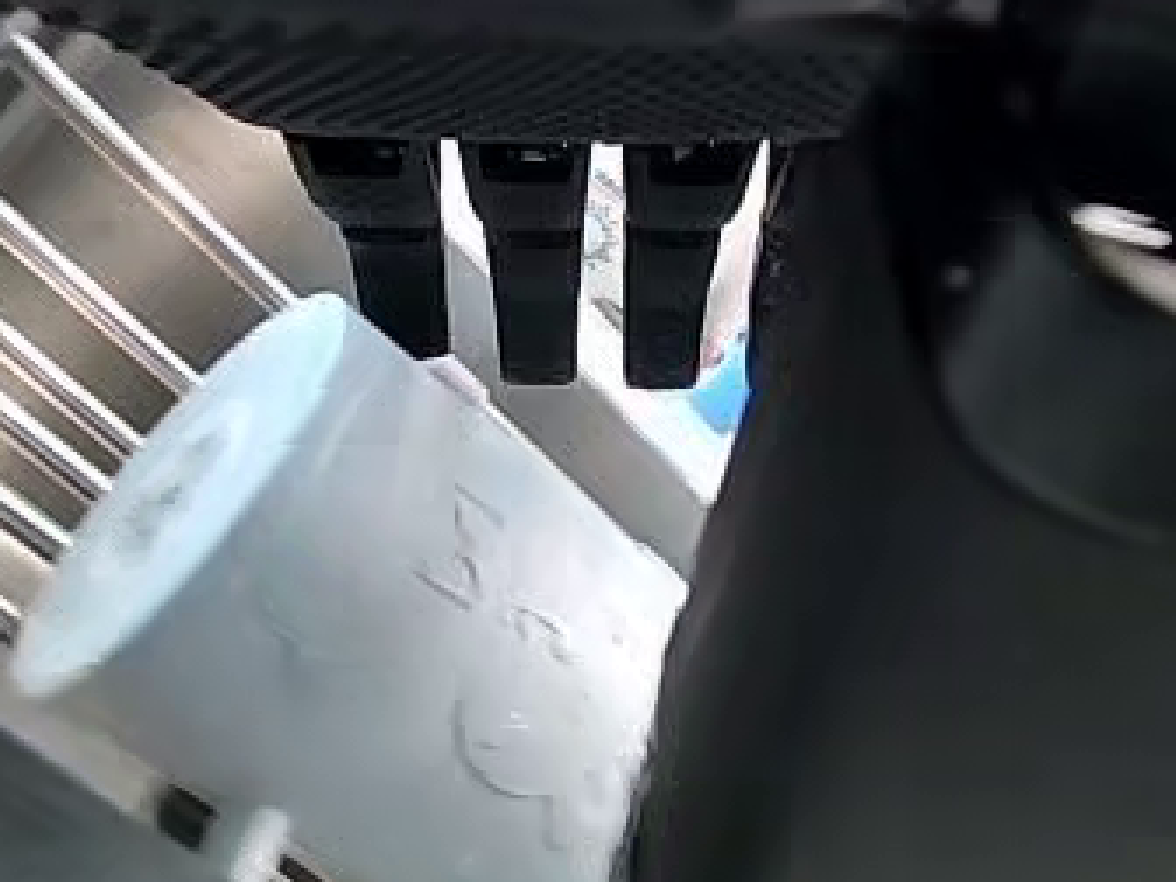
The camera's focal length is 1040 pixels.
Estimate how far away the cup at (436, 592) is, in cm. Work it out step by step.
True size: about 5.5 cm
Endpoints: (295, 836), (525, 440)
Apparent size = sqrt((525 - 295)^2 + (836 - 440)^2) = 458 px
Depth = focal length * true size / apparent size = 1040 * 5.5 / 458 = 12.5 cm
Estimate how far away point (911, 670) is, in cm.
5.7
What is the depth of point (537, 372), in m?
0.178
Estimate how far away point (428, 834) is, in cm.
12.1
